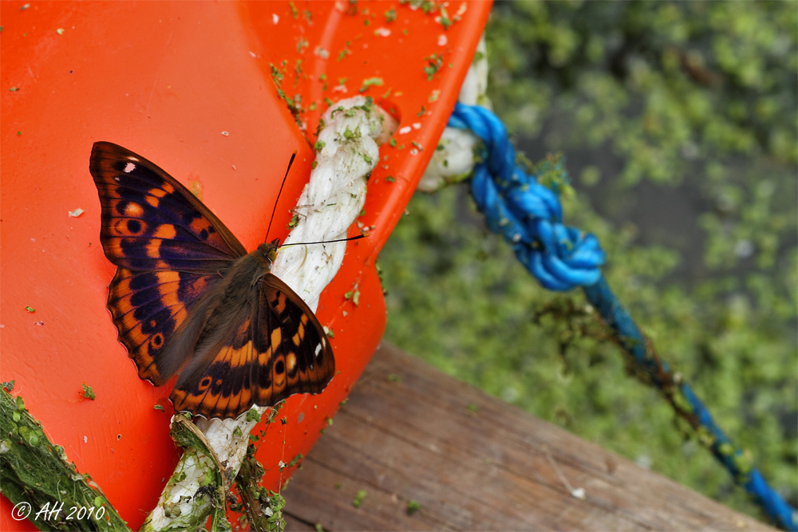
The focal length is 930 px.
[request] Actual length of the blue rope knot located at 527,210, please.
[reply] 4.6 cm, roughly.
